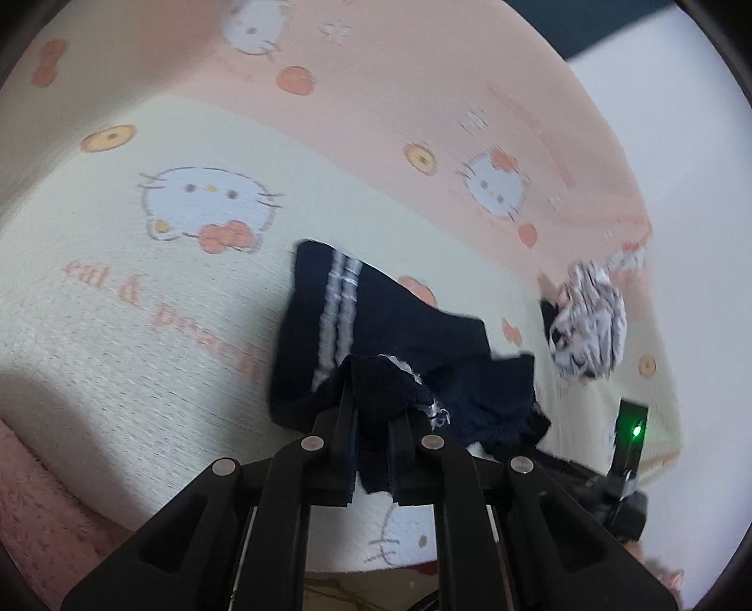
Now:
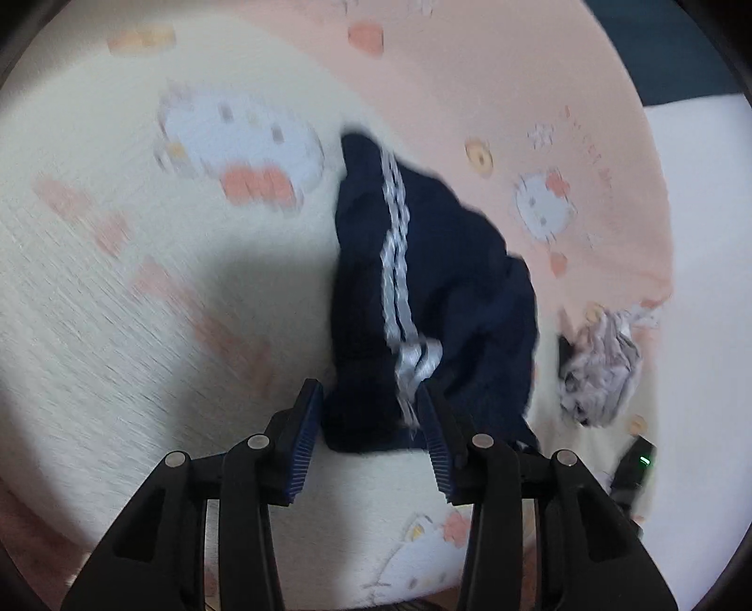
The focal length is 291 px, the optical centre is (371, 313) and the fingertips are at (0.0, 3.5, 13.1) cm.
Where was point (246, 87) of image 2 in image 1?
[199, 158]
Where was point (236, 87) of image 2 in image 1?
[192, 160]
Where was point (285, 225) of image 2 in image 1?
[251, 260]
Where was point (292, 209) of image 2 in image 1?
[253, 246]
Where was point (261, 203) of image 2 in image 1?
[229, 248]
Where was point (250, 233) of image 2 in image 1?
[226, 272]
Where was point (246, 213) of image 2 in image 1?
[220, 257]
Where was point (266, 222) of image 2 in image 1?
[236, 260]
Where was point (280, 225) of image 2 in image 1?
[247, 261]
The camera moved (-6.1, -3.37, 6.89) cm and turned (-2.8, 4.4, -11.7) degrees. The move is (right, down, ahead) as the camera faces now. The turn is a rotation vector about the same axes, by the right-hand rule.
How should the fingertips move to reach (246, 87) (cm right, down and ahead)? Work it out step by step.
Same point in image 1: (199, 158)
Lens distortion: too large to triangulate
Depth by eye ≈ 12.5 cm
Right of the camera ≈ -7.7 cm
Down from the camera ≈ -13.9 cm
From the fingertips = (right, down, depth) - fingertips = (-7.7, -13.9, 12.5) - (0.0, 3.5, 13.1) = (-7.7, -17.4, -0.6) cm
Between the fingers? no
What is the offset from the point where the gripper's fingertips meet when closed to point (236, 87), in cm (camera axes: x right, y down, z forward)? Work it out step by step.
Same point in image 1: (192, 160)
Lens distortion: too large to triangulate
Depth by eye ≈ 12.0 cm
Right of the camera ≈ -8.1 cm
Down from the camera ≈ -13.6 cm
From the fingertips = (right, down, depth) - fingertips = (-8.1, -13.6, 12.0) - (0.0, 3.5, 13.1) = (-8.1, -17.1, -1.1) cm
Between the fingers? no
